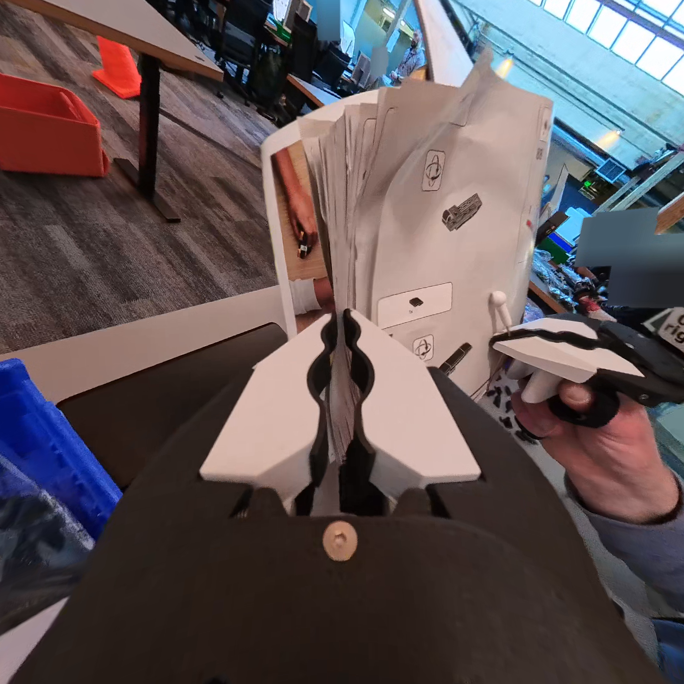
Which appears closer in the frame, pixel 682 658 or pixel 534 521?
pixel 534 521

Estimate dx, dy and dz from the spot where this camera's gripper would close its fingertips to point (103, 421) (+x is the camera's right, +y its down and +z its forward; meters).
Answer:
(-0.211, 0.086, 0.101)

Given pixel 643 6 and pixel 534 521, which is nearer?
pixel 534 521

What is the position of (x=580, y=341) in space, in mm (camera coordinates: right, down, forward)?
(187, 0, 224)

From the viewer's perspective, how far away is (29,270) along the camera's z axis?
3.490 feet

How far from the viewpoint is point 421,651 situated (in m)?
0.04

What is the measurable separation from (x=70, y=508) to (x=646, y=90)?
840.0 cm

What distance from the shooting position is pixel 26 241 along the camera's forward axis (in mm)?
1130

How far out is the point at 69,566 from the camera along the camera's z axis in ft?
0.36

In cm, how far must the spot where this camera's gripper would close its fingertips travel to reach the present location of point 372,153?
7.2

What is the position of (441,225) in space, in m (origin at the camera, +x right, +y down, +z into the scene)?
(0.054, -0.063, 0.156)

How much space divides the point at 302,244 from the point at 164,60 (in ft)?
4.74

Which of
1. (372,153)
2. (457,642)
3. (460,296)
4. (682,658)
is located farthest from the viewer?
(682,658)

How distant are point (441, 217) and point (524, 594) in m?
0.15

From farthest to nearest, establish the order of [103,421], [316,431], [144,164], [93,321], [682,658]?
[144,164] > [93,321] > [682,658] > [103,421] > [316,431]

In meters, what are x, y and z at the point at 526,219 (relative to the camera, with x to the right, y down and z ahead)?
(0.123, -0.082, 0.192)

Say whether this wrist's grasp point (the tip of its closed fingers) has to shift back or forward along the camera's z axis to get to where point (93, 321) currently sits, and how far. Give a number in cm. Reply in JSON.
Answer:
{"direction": "forward", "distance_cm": 91.3}

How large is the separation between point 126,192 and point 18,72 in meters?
1.20

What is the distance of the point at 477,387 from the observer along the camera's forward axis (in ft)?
0.71

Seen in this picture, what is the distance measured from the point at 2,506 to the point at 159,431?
0.17m

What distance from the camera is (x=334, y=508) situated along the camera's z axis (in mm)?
303

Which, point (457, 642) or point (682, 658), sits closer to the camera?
point (457, 642)

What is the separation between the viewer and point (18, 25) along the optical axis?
2.13 meters

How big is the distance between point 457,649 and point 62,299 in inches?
58.00

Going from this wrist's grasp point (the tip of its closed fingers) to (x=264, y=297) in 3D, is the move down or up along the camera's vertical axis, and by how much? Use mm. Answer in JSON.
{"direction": "up", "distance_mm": 55}

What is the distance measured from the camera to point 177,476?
0.06 meters

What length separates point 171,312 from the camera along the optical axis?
35.4 cm
